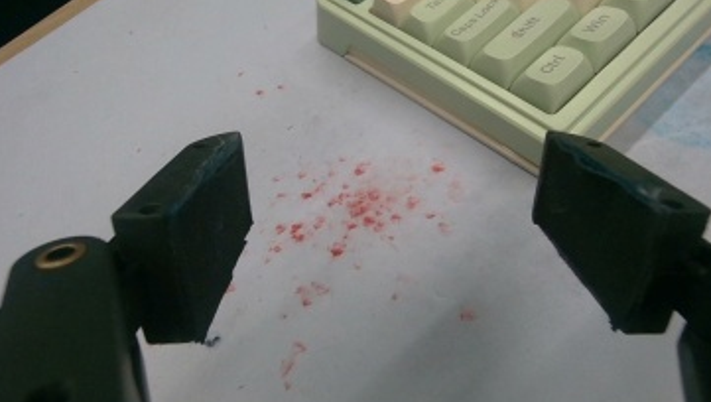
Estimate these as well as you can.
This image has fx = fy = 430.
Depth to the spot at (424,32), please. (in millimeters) 166 mm
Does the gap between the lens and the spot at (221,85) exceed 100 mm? yes
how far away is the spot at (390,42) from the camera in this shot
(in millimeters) 175 mm
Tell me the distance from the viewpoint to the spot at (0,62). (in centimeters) 36 cm
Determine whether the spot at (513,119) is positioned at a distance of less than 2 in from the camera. no
